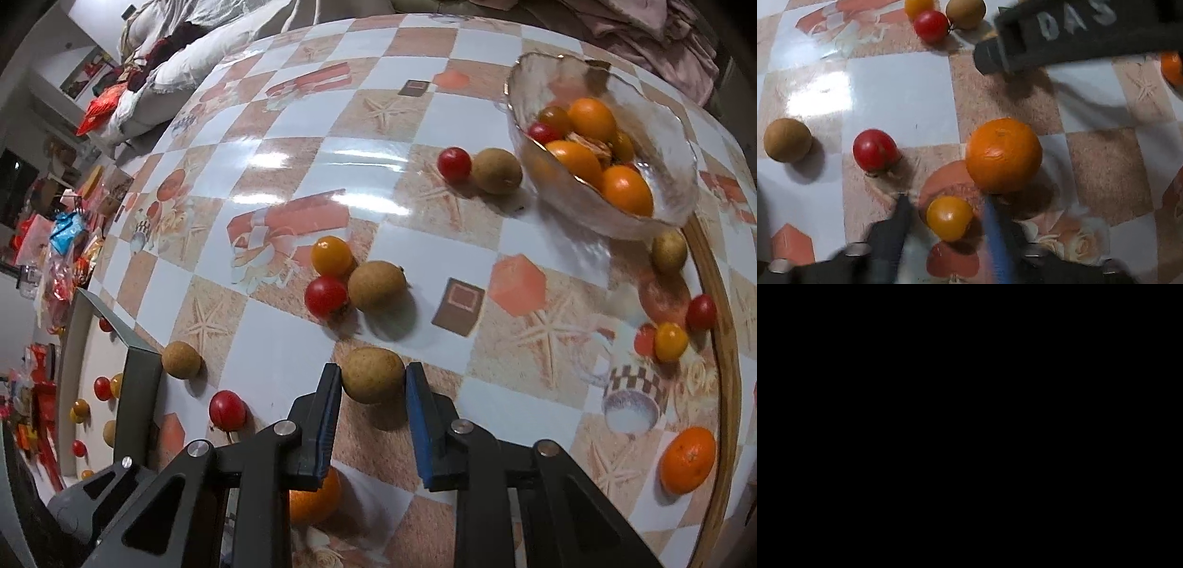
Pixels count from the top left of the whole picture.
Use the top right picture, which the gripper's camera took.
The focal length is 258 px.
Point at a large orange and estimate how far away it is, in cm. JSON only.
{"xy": [1003, 156], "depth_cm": 10.9}
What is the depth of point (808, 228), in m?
0.12
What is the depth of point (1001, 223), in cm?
9.2
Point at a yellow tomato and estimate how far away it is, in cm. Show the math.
Position in the image: (949, 218)
Edge pixels: (927, 207), (969, 228)
Size in pixels = √((969 − 927)² + (228 − 207)²) = 47 px
Actual size ≈ 2.2 cm
Distance = focal length × actual size / size in pixels = 258 × 2.2 / 47 = 12.1 cm
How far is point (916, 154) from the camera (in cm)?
13.8
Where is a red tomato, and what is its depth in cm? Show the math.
Position in the image: (875, 149)
Edge pixels: (861, 132), (887, 170)
Size in pixels = √((887 − 861)² + (170 − 132)²) = 46 px
Actual size ≈ 2.3 cm
Distance = focal length × actual size / size in pixels = 258 × 2.3 / 46 = 12.9 cm
